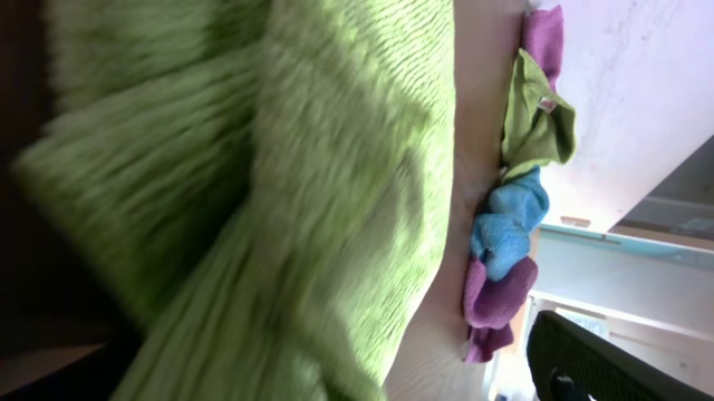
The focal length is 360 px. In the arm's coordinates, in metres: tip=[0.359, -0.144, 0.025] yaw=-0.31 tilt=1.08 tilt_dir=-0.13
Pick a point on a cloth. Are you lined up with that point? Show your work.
Cloth: at (499, 224)
Going straight down, the gripper lands at: (349, 326)
Gap right in the image ~ 0.340 m
Gap up in the image ~ -0.081 m (as if seen from straight overhead; perspective puts the point's pixel above the landing spot)
Image right, in the arm's axes = (cos(yaw), sin(yaw)) = (cos(-0.31), sin(-0.31)) = (0.952, -0.305)
Image up, in the arm's axes = (-sin(yaw), cos(yaw)) = (0.305, 0.952)
Move = gap right * image right + gap up * image up = 0.340 * (0.952, -0.305) + (-0.081) * (0.305, 0.952) = (0.299, -0.181) m
Target = tip + move = (0.359, -0.144) + (0.299, -0.181) = (0.658, -0.325) m
Length of the move = sqrt(0.299**2 + (-0.181)**2) = 0.350 m
Lined up (within 0.02 m)? 0.350 >= 0.02, so no
